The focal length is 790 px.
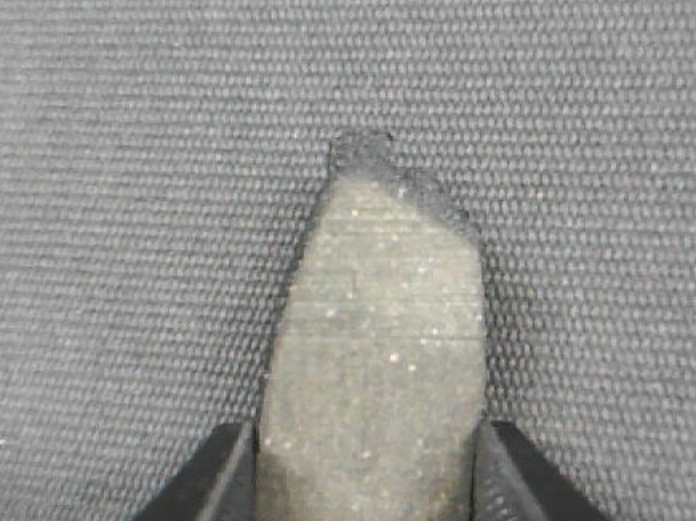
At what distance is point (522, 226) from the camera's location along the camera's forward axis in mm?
142

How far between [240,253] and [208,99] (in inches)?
1.24

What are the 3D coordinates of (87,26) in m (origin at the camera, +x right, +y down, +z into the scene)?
(-0.053, -0.048, 0.165)

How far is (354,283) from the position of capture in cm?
11.6

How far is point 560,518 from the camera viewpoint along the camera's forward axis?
8.7cm

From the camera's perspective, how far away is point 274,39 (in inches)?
6.16

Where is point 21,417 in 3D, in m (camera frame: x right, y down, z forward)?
(-0.066, 0.032, 0.161)

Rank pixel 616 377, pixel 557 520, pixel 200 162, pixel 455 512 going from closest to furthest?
pixel 557 520, pixel 455 512, pixel 616 377, pixel 200 162

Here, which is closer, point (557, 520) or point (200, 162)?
point (557, 520)

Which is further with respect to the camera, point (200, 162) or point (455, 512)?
point (200, 162)

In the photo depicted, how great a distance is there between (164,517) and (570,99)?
0.329 feet

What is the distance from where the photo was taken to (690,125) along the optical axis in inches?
5.45

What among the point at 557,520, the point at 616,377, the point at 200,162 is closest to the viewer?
the point at 557,520

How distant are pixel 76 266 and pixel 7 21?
54 millimetres

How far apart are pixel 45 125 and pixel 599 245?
0.369ft

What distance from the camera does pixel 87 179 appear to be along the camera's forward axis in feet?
0.53

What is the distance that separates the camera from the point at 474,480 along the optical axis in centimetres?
11.3

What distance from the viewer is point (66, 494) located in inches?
6.18

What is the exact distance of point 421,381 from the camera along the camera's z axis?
11.5 centimetres

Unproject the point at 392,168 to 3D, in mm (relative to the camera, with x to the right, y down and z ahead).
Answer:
(7, -14, 122)

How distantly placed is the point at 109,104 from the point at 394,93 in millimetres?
58
